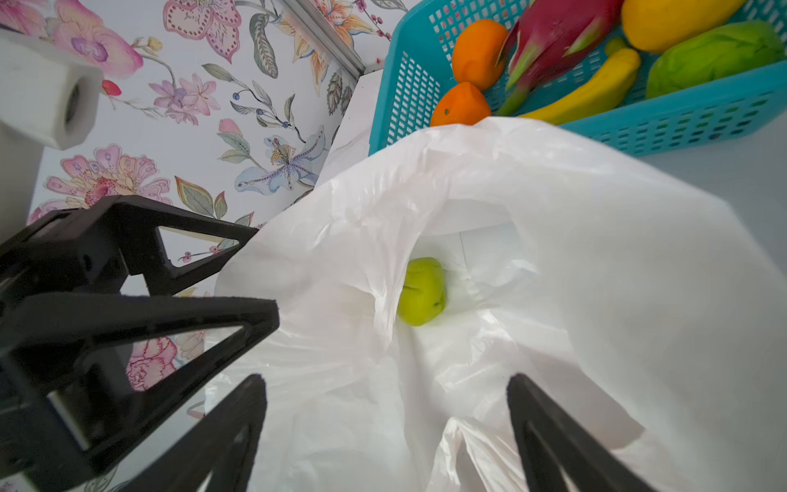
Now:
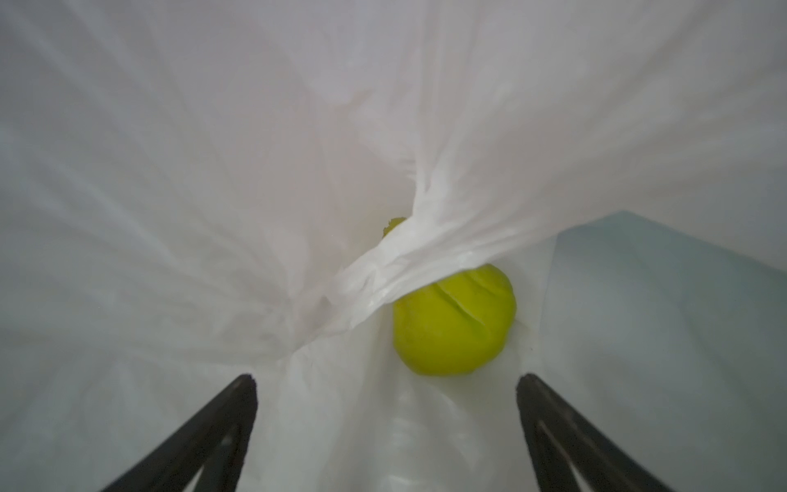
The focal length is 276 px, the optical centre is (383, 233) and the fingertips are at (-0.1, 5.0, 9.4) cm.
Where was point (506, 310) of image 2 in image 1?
[435, 278]
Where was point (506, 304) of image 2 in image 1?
[432, 272]
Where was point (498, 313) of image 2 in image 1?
[430, 279]
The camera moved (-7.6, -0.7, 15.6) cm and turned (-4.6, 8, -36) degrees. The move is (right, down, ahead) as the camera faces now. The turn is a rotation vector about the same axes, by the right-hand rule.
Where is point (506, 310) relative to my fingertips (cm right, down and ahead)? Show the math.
Same point in image 1: (435, 278)
Lens distortion: small
Without the rotation = (435, 278) rotated by (4.6, -8, 36) degrees = (369, 266)
Disparity in x = 369 - 506 = -137 px
Pixels from centre = 369 - 383 = -14 px
Depth = (focal length · move right - pixels from centre · move ahead) / disparity = (276 · (-7.6) - (-14) · 15.6) / (-137) = (-2097.6 - (-218.4)) / (-137) = -1879.2 / (-137) = 13.7 cm
Right of the camera ≈ 6.2 cm
Down from the camera ≈ 3.6 cm
Offset = (right, down, depth) - fingertips = (6.2, 3.6, 13.7) - (-0.1, 5.0, 9.4) = (6.3, -1.4, 4.3) cm
Between the fingers? no
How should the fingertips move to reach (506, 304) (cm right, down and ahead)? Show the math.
Same point in image 1: (432, 272)
Lens distortion: small
Without the rotation = (432, 272) rotated by (4.6, -8, 36) degrees = (370, 260)
Disparity in x = 370 - 506 = -136 px
Pixels from centre = 370 - 383 = -13 px
Depth = (focal length · move right - pixels from centre · move ahead) / disparity = (276 · (-7.6) - (-13) · 15.6) / (-136) = (-2097.6 - (-202.8)) / (-136) = -1894.8 / (-136) = 13.9 cm
Right of the camera ≈ 6.3 cm
Down from the camera ≈ 3.4 cm
Offset = (right, down, depth) - fingertips = (6.3, 3.4, 13.9) - (-0.1, 5.0, 9.4) = (6.4, -1.6, 4.5) cm
Between the fingers? no
